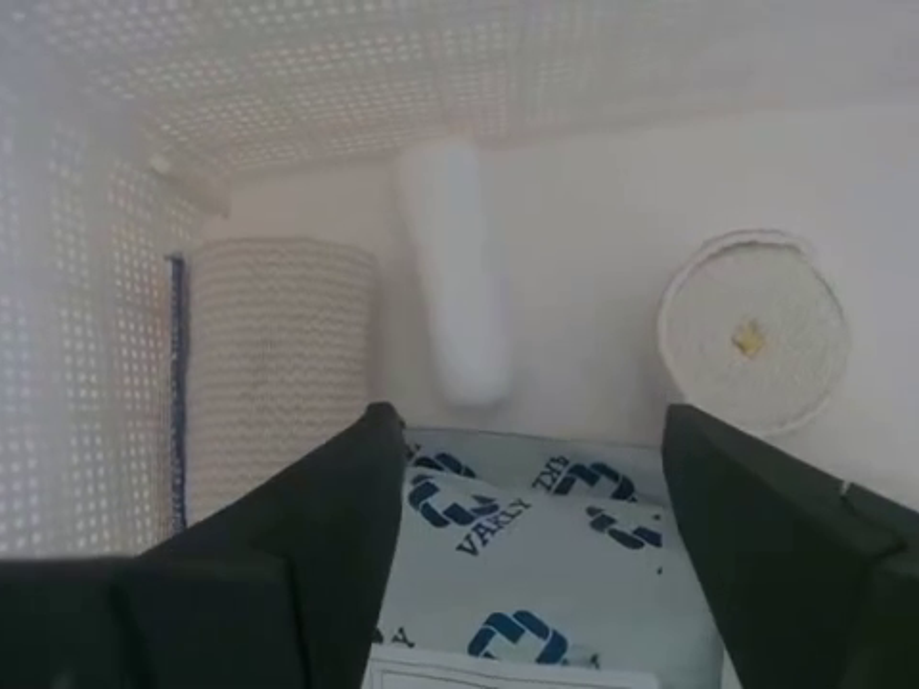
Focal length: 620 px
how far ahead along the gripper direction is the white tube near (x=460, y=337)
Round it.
Roughly 0.07 meters.
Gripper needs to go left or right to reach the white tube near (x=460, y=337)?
Left.
